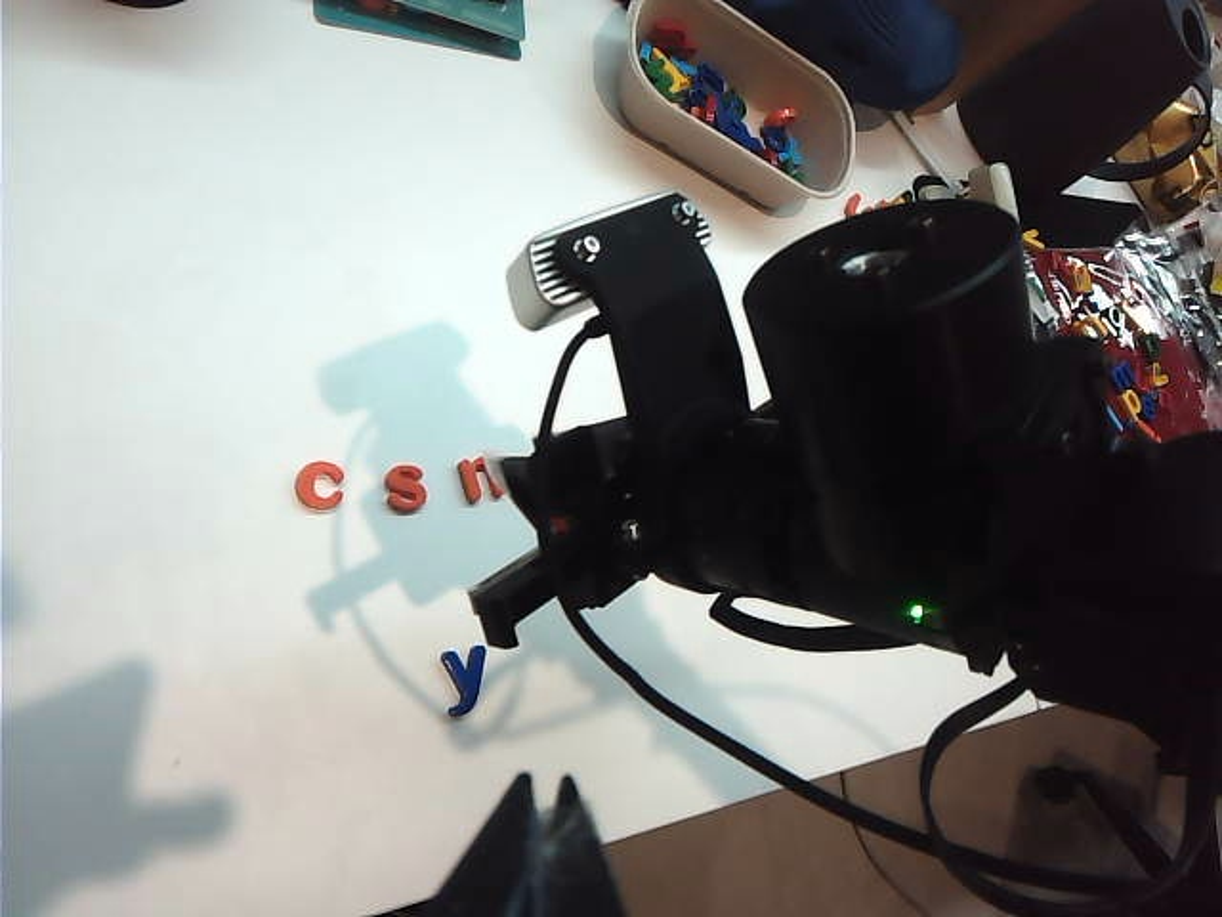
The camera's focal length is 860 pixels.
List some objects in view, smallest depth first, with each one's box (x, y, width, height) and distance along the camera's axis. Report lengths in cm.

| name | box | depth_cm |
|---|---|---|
| colorful plastic letter | [441, 644, 46, 74] | 44.1 |
| red letter s | [384, 464, 44, 50] | 45.2 |
| beige plastic bin | [619, 0, 236, 208] | 64.7 |

